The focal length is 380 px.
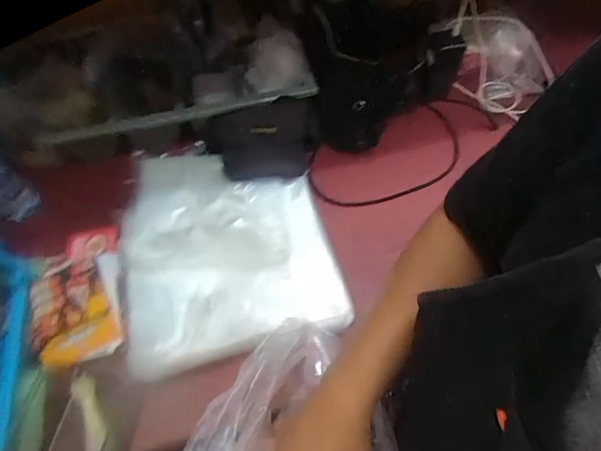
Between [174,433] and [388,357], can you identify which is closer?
[388,357]

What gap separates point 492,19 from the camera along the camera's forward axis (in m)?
0.694

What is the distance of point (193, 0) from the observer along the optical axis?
53.8cm

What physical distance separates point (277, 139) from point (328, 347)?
1.370 ft

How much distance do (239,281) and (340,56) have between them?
429 millimetres

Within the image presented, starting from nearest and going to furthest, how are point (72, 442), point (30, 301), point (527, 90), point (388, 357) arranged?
point (388, 357), point (72, 442), point (30, 301), point (527, 90)

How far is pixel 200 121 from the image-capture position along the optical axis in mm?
679

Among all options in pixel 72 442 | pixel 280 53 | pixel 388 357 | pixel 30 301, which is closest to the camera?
pixel 388 357

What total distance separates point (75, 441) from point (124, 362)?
0.114m

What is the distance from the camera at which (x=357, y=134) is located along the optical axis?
898 millimetres

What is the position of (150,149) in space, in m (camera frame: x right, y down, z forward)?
(-0.271, -0.137, 0.693)

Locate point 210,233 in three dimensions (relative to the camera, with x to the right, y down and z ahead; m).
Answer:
(-0.129, 0.011, 0.551)

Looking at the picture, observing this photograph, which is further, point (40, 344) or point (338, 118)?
point (338, 118)

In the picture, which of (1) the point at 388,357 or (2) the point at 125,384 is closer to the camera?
(1) the point at 388,357

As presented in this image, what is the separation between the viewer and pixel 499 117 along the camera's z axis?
74.4 cm

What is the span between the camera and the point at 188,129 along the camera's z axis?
27.00 inches

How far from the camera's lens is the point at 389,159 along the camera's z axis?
2.322 ft

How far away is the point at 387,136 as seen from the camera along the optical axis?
713 millimetres

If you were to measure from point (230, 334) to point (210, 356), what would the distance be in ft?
0.127

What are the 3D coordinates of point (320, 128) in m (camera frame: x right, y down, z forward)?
(0.042, -0.211, 0.828)

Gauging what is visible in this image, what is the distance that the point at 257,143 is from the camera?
2.363ft

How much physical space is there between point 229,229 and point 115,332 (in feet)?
0.713

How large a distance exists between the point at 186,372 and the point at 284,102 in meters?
0.474
